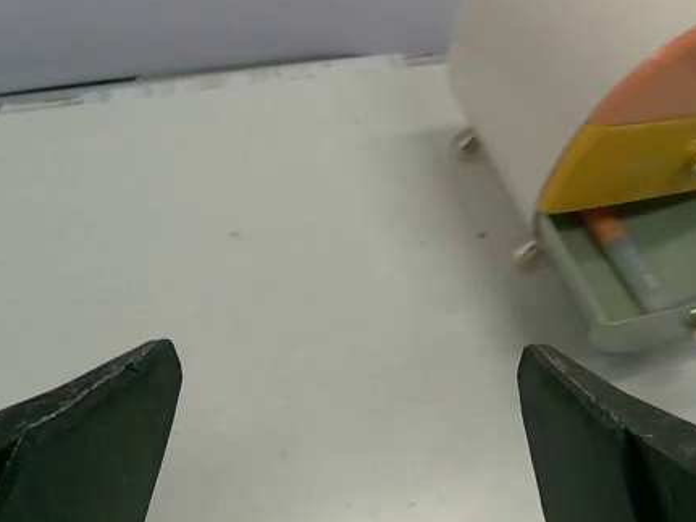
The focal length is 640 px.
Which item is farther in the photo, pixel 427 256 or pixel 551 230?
pixel 427 256

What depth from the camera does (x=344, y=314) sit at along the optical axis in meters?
0.477

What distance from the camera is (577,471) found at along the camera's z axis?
107mm

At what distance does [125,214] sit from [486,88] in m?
0.294

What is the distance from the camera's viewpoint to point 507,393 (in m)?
0.458

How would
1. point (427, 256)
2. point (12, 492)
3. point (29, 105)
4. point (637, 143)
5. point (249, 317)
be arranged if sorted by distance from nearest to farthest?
point (12, 492), point (637, 143), point (249, 317), point (427, 256), point (29, 105)

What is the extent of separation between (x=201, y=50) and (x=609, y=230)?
0.409 m

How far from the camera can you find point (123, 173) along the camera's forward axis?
20.57 inches

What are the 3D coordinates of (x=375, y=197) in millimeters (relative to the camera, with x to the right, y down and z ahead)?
(24, -54, 548)

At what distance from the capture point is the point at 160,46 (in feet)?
1.960

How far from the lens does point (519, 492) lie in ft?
1.365

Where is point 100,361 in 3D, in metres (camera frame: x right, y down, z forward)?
(-0.166, 0.068, 0.428)

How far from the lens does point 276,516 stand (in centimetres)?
38.6

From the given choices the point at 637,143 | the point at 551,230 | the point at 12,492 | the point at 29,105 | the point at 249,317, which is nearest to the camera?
the point at 12,492

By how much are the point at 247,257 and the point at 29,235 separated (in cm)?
16.1

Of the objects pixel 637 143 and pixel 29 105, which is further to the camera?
pixel 29 105

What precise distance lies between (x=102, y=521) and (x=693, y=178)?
0.464 metres

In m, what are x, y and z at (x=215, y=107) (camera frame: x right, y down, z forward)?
(-0.119, -0.138, 0.583)

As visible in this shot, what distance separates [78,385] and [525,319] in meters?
0.430

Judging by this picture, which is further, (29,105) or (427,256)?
(29,105)

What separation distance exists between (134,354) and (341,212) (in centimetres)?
40.7

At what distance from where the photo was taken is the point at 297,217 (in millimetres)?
523

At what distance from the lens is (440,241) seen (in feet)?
1.745
